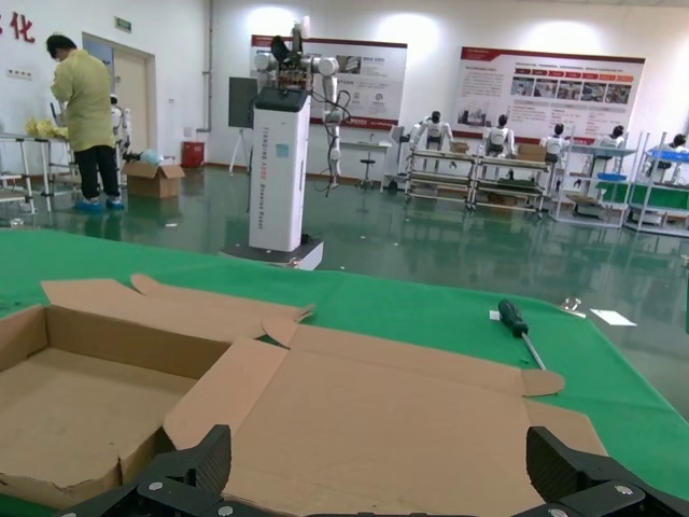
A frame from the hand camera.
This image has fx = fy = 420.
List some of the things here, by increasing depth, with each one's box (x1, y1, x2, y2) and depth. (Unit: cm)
open cardboard box: [0, 277, 604, 516], 33.9 cm
brown cardboard box: [0, 280, 307, 507], 43.4 cm
green screwdriver: [498, 299, 547, 371], 64.9 cm
white paper: [591, 309, 637, 327], 283.8 cm
brown cardboard box: [123, 163, 185, 198], 530.5 cm
metal rack: [624, 134, 689, 237], 552.0 cm
humanoid robot: [539, 124, 570, 181], 575.0 cm
metal rack: [551, 144, 637, 228], 577.7 cm
brown cardboard box: [517, 143, 546, 163], 596.1 cm
wall poster: [452, 47, 645, 143], 605.2 cm
metal rack: [405, 150, 550, 216], 627.7 cm
humanoid robot: [411, 111, 453, 172], 639.3 cm
brown cardboard box: [450, 141, 469, 154], 640.6 cm
wall poster: [250, 36, 408, 130], 651.8 cm
red bin: [182, 141, 205, 168], 685.3 cm

